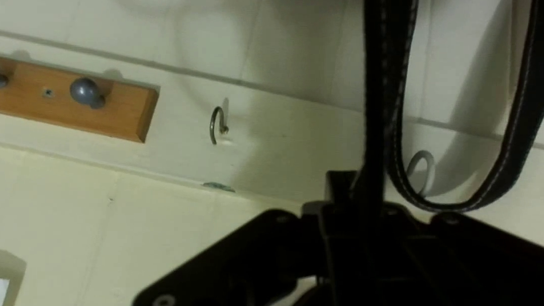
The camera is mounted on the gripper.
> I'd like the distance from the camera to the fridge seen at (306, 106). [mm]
This image doesn't seem to have a fridge in it.
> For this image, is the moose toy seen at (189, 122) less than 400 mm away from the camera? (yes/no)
The camera can't see the moose toy from here.
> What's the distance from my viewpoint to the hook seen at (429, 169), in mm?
About 302 mm.
